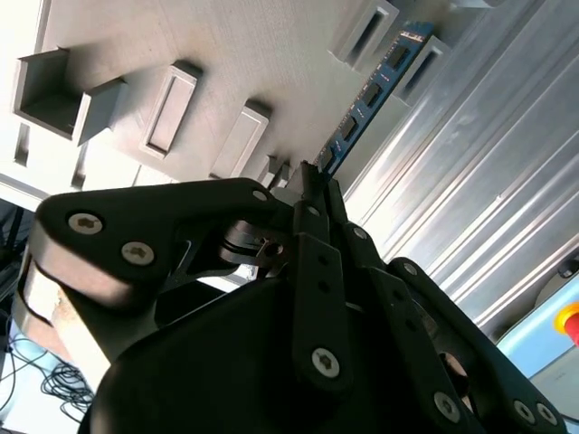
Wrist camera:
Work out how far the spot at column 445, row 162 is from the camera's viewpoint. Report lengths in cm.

24.8 cm

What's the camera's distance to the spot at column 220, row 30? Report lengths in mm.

202 mm

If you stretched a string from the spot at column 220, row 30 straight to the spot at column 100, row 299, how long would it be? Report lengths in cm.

17.8 cm

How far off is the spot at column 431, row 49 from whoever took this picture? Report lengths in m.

0.186 m

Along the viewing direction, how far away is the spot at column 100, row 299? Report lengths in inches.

2.8 in

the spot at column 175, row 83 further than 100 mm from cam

yep

